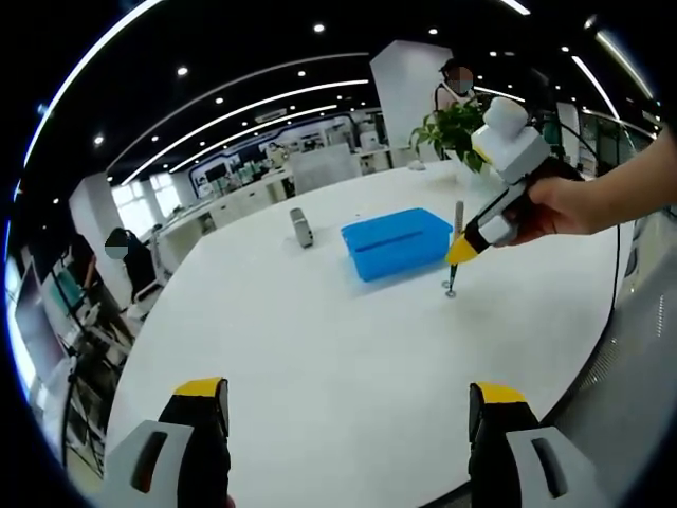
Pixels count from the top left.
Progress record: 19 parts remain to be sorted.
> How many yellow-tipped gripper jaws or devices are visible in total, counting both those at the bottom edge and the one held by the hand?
Three
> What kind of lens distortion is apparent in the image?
Strong fisheye distortion
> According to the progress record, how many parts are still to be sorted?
There are 19 parts still to be sorted.
> The spot at (276,409) — depth?
The spot at (276,409) sits about 0.201 m away.
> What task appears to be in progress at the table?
Handling small items with a hand-held tool
> How far does the spot at (381,373) lie from the point of view of this shot?
Depth: 0.216 m.
> In terms of depth, which comes first from the camera: the spot at (197,174) or the spot at (464,238)?
I'd say the spot at (464,238).
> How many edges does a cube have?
A cube has twelve edges.
> Which has the larger depth value, the spot at (266,109) or the spot at (458,224)?
The spot at (266,109) is farther.
